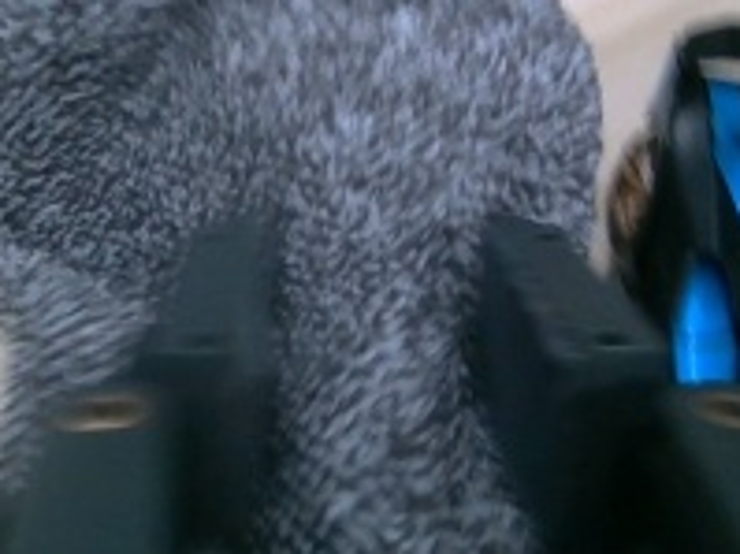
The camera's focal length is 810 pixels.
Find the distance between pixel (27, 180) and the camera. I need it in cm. Depth: 9.4 centimetres.
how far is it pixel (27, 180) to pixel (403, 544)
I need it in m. ~0.060 metres
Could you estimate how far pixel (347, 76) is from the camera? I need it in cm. Close to 9.5 centimetres.
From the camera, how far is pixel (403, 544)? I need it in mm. Its depth is about 83 millimetres.
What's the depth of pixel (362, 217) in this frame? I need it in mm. The depth is 92 millimetres.
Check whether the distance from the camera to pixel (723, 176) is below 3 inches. Nope
